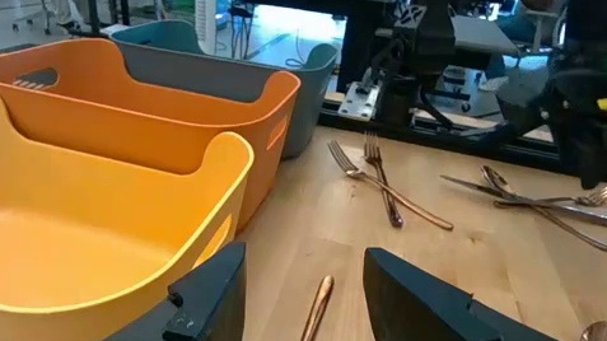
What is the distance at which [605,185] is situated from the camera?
56.7 centimetres

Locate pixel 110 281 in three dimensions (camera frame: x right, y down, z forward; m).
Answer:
(-0.147, 0.084, 0.299)

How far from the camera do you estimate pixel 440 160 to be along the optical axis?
0.580 metres

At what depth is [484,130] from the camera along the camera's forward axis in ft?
2.003

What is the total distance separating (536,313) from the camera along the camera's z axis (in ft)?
1.104

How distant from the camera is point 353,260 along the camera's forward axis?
1.204 ft

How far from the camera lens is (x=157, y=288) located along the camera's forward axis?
16.0 centimetres

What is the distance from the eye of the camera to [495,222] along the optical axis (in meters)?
0.453

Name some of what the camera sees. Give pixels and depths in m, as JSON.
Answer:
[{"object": "copper handle", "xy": [308, 331], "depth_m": 0.286}]

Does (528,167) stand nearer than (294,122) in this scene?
No

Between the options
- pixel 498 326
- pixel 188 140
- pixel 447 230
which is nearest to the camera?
pixel 498 326

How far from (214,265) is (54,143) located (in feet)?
1.023

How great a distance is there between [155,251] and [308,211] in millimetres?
160

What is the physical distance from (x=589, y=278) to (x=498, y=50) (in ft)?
3.003

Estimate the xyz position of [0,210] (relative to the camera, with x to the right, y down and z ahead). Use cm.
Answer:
(-26.8, 3.5, 34.5)

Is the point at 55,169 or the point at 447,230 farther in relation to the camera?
the point at 447,230

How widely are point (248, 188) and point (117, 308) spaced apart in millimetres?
208

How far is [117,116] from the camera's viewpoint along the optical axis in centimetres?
30.5
